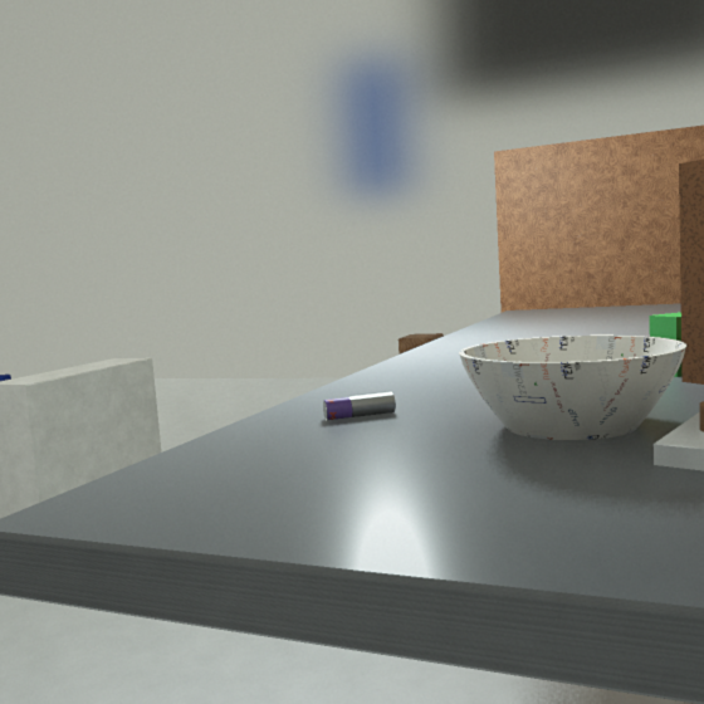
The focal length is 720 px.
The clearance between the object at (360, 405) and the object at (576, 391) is 0.067 metres.
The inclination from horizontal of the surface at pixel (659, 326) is 90 degrees.
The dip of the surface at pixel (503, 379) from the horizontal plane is 68 degrees.
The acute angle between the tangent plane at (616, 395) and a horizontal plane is 61 degrees.
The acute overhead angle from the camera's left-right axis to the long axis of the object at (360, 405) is 14 degrees.
